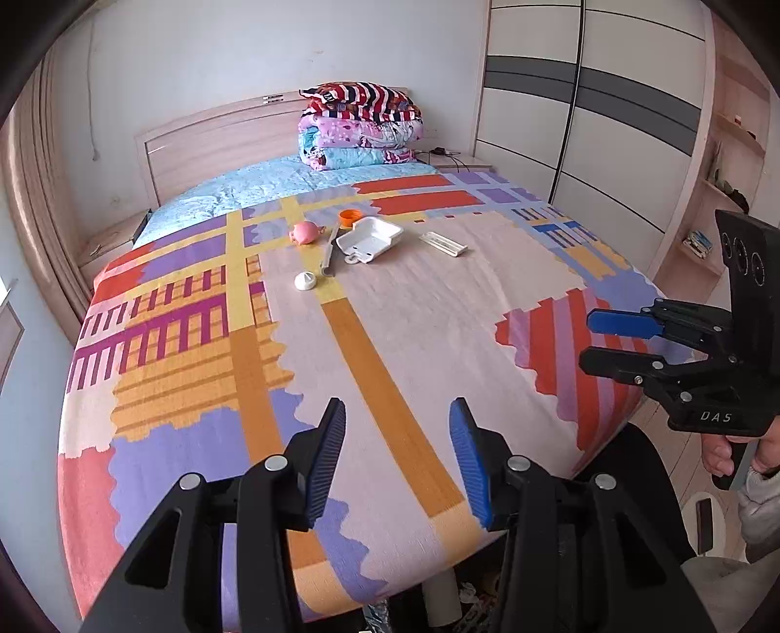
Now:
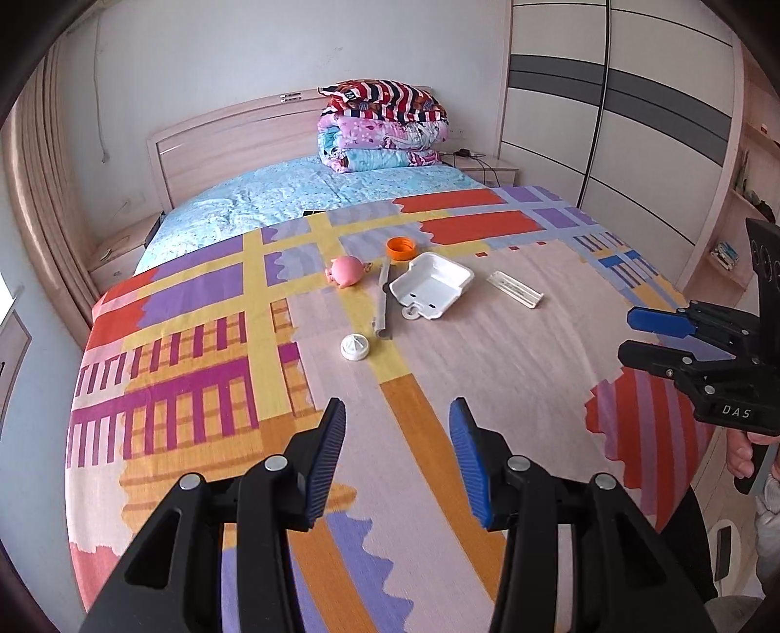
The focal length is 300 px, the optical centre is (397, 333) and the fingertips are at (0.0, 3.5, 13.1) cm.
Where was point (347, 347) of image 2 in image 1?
[299, 280]
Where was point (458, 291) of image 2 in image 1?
[388, 242]
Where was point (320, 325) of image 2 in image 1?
[281, 269]
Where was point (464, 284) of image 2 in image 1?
[393, 236]
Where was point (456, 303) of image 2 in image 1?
[388, 251]
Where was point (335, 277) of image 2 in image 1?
[295, 237]
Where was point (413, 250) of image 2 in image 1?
[359, 218]
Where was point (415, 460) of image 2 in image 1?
[341, 352]
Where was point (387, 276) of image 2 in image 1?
[336, 234]
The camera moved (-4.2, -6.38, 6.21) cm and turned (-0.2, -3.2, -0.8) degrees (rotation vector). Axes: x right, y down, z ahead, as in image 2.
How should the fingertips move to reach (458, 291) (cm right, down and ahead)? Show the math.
Same point in image 1: (388, 242)
Lens distortion: small
Without the rotation = (388, 242) rotated by (0.2, 3.2, 0.8) degrees = (406, 241)
Disparity in x = 406 - 458 = -52 px
Pixels from centre = 406 - 397 = 9 px
Depth = (focal length * move right - pixels from centre * move ahead) / disparity = (300 * (-4.2) - 9 * 6.21) / (-52) = (-1260 - 55.89) / (-52) = -1315.89 / (-52) = 25.3 cm
Right of the camera = (x - centre x) * depth / focal length = (458 - 397) * 25.3 / 300 = 5.1 cm
Down from the camera = (y - centre y) * depth / focal length = (291 - 333) * 25.3 / 300 = -3.5 cm
Offset = (right, down, depth) - fingertips = (5.1, -3.5, 25.3) - (0.0, 3.5, 13.1) = (5.1, -7.0, 12.2) cm
Between the fingers? no
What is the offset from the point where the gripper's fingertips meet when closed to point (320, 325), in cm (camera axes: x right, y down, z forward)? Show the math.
Same point in image 1: (281, 269)
Lens distortion: too large to triangulate
Depth by eye ≈ 24.1 cm
Right of the camera ≈ -6.4 cm
Down from the camera ≈ -0.7 cm
Offset = (right, down, depth) - fingertips = (-6.4, -0.7, 24.1) - (0.0, 3.5, 13.1) = (-6.4, -4.2, 11.0) cm
Between the fingers? no
